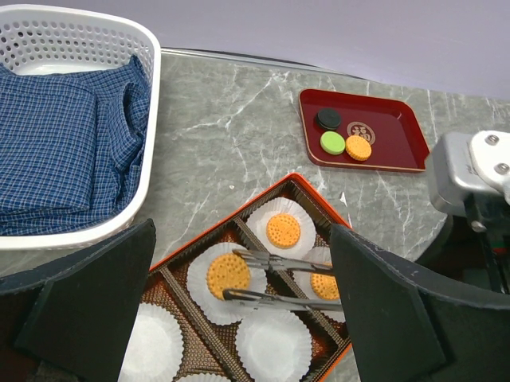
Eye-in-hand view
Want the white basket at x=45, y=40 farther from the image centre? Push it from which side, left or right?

Right.

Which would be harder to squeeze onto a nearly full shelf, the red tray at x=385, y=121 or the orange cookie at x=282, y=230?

The red tray.

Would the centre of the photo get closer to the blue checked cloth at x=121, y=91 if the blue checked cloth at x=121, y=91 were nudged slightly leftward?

No.

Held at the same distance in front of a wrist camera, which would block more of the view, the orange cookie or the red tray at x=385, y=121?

The red tray.

